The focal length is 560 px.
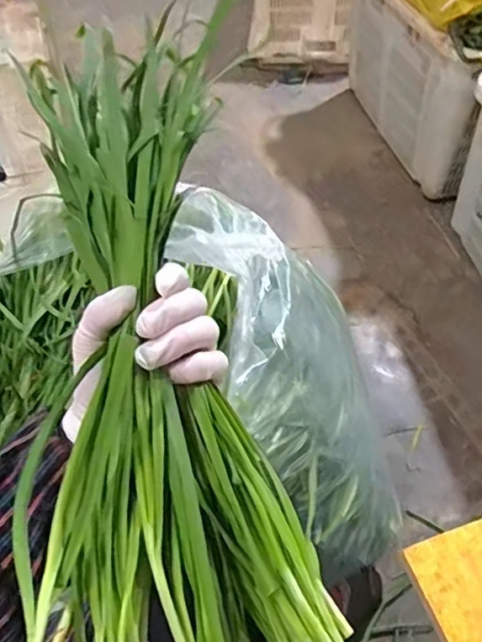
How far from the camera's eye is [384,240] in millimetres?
1354

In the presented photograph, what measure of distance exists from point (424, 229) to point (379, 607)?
0.878 m

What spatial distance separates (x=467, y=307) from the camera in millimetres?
1205

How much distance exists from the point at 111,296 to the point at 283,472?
32.9 centimetres

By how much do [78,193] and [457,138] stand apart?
1139 mm

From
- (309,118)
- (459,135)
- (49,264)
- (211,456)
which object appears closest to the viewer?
(211,456)

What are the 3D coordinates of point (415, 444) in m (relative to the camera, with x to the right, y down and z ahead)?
(0.317, 0.225, 1.006)

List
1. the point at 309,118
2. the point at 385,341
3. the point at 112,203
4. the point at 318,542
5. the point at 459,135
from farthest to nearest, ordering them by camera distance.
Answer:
the point at 309,118, the point at 459,135, the point at 385,341, the point at 318,542, the point at 112,203

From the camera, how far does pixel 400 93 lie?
145.4 cm

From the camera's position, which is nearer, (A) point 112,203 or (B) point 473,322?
(A) point 112,203

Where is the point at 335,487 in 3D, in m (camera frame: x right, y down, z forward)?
(0.110, 0.195, 0.642)

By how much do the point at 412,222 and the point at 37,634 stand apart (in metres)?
1.311

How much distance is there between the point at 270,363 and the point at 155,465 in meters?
0.323

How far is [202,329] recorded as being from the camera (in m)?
0.328

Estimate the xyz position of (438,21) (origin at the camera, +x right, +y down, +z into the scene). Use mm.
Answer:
(393, -594, 1151)

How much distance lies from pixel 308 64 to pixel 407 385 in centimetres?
131.0

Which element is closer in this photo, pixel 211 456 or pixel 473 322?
pixel 211 456

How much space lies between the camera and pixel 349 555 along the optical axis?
27.49 inches

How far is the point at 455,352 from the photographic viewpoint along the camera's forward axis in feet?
3.694

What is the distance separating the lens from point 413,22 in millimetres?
1251

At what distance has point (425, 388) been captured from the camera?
1077 mm

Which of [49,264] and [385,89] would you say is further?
[385,89]

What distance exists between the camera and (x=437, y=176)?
137.6 cm
